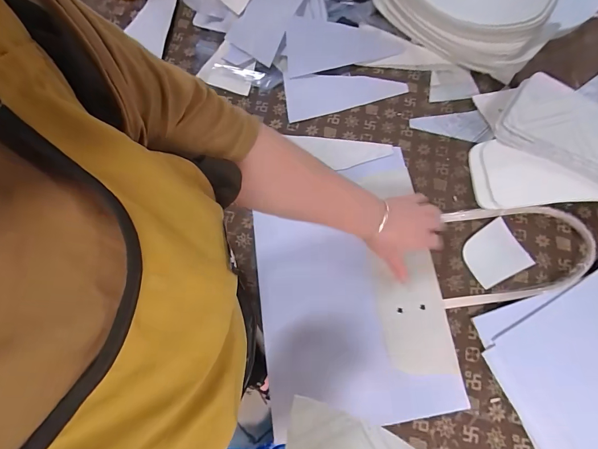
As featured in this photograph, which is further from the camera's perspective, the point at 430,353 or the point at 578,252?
the point at 578,252

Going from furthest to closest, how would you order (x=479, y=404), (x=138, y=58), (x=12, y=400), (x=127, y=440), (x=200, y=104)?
(x=479, y=404), (x=200, y=104), (x=138, y=58), (x=127, y=440), (x=12, y=400)

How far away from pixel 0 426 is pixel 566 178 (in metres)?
0.651

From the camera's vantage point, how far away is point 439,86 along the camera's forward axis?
0.621m

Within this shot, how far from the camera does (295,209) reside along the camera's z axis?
15.62 inches

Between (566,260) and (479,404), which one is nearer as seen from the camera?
(479,404)

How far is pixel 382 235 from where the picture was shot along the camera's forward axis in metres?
0.477

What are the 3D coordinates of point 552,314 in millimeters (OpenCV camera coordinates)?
(370, 131, 477)

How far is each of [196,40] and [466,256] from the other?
2.065 ft

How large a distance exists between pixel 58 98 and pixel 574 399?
65.6cm

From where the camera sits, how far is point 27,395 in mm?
142

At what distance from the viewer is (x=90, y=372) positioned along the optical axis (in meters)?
0.163

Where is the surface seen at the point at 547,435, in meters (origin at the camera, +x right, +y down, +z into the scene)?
(0.334, 0.283, 0.440)

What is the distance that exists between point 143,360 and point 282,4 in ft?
2.202

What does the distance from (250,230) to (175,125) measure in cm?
29.9

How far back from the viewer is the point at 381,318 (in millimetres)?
490

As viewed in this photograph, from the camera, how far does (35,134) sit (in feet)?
0.496

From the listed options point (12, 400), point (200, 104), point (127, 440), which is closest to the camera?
point (12, 400)

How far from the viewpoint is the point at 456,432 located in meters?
0.439

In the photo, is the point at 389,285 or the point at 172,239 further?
the point at 389,285

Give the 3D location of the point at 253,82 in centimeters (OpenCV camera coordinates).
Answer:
(-8.5, -26.4, 61.2)

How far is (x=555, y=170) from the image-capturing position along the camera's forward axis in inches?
19.46

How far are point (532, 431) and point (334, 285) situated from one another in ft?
1.064
